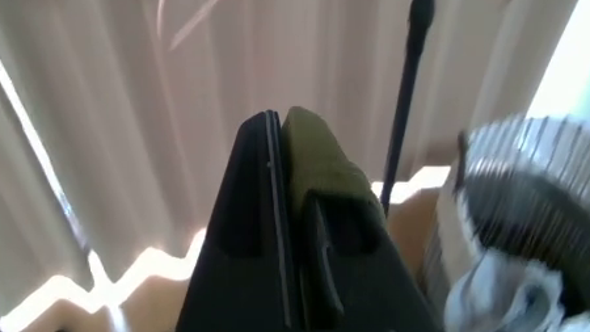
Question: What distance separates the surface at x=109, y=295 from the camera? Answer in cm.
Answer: 115.4cm

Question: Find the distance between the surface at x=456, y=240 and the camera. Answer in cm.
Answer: 82.3cm

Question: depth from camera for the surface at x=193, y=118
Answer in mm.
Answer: 939mm

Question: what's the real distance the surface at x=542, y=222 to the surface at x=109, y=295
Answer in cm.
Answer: 114.7cm

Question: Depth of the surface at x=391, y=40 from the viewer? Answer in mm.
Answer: 1023mm

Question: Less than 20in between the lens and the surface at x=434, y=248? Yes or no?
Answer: No

